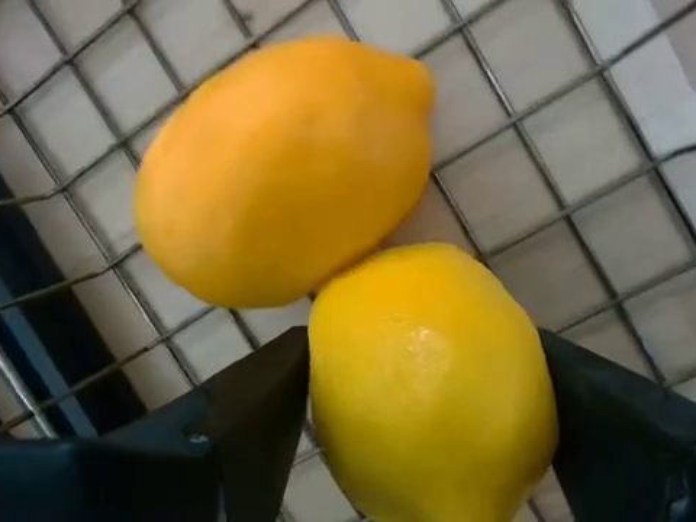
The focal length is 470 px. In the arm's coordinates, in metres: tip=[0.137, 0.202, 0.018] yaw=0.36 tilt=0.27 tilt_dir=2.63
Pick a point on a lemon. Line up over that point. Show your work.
Lemon: at (429, 384)
Going straight down, the gripper lands at: (423, 347)
Gap right in the image ~ 0.004 m
Gap up in the image ~ 0.005 m, ignoring height (the point only appears below the landing spot because of the viewpoint)
Image right, in the arm's axes = (cos(yaw), sin(yaw)) = (cos(0.36), sin(0.36)) = (0.936, 0.352)
Image up, in the arm's axes = (-sin(yaw), cos(yaw)) = (-0.352, 0.936)
Move = gap right * image right + gap up * image up = 0.004 * (0.936, 0.352) + 0.005 * (-0.352, 0.936) = (0.002, 0.006) m
Target = tip + move = (0.137, 0.202) + (0.002, 0.006) = (0.139, 0.208) m
Length of the move = sqrt(0.002**2 + 0.006**2) = 0.006 m
Lined up before the move (within 0.02 m)? 0.006 < 0.02, so yes
